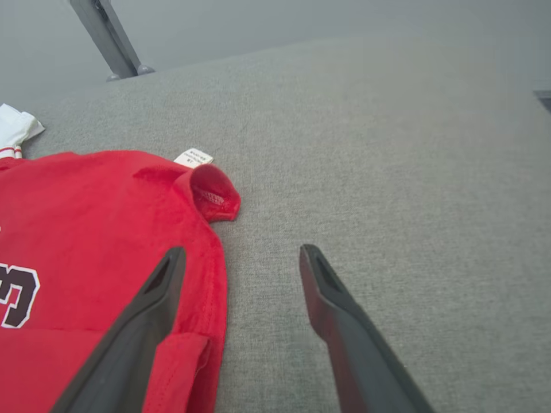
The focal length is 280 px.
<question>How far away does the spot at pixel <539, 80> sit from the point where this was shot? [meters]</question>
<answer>0.653m</answer>
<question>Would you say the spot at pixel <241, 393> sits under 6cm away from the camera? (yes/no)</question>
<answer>no</answer>
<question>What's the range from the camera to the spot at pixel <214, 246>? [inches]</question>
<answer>7.0in</answer>
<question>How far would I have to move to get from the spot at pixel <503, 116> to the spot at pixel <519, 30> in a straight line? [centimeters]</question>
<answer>49.0cm</answer>
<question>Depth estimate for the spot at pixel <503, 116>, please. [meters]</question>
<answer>0.243m</answer>
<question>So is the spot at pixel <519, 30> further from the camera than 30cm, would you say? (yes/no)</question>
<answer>yes</answer>
